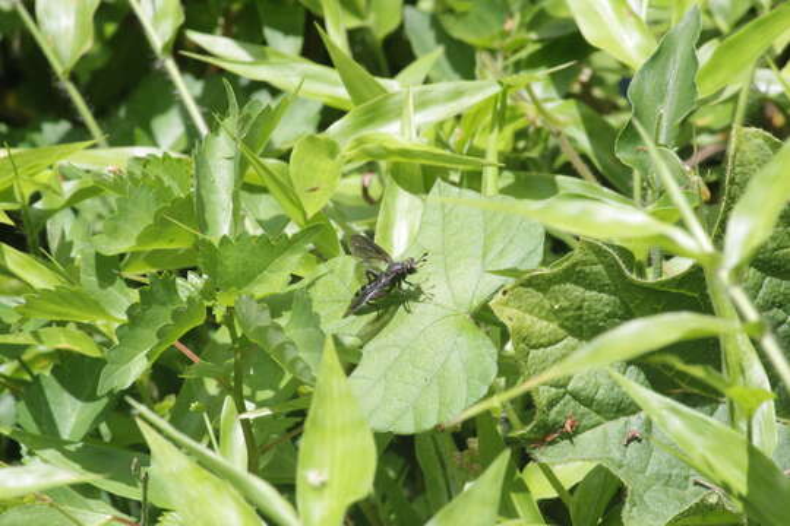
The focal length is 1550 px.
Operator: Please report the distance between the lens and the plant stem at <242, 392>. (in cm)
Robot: 28.6 cm
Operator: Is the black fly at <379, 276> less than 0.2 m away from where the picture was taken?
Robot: no
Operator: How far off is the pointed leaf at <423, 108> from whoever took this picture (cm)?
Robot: 33.8 cm
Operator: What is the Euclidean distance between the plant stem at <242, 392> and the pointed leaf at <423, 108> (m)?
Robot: 0.085 m
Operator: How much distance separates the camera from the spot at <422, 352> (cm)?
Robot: 28.3 cm
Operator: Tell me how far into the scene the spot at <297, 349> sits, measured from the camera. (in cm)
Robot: 27.0 cm
